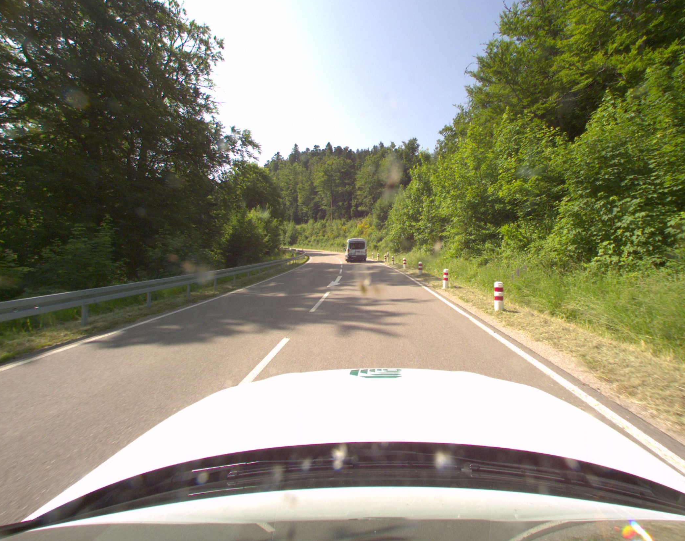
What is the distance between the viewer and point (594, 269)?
8.22 meters

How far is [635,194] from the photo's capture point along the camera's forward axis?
24.7ft

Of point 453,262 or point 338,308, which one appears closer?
point 338,308

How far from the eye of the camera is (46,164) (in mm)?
18490

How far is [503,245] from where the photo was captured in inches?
565

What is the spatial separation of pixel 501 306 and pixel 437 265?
41.6ft

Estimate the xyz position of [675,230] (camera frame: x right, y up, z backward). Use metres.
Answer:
(8.05, 0.94, -6.95)

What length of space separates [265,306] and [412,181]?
27.6 meters

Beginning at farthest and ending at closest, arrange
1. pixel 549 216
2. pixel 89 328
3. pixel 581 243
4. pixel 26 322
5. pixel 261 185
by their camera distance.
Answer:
pixel 261 185 → pixel 549 216 → pixel 581 243 → pixel 26 322 → pixel 89 328

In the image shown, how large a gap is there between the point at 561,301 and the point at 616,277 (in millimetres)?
1879

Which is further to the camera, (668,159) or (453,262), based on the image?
(453,262)

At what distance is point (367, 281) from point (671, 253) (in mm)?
10460

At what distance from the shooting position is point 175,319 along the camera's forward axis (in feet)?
25.9

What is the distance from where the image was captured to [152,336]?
246 inches

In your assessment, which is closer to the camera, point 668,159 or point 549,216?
point 668,159

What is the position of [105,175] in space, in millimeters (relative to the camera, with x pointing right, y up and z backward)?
(-16674, 6735, -23918)

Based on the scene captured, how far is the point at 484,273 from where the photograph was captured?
42.2ft

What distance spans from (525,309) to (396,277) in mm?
9398

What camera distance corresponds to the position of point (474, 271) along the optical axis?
1390 centimetres

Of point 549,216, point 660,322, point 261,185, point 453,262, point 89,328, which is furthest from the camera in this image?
point 261,185

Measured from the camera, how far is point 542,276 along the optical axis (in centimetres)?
1000

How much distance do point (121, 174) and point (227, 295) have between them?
19.3m

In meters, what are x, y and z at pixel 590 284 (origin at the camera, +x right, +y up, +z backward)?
(5.88, -0.33, -7.08)
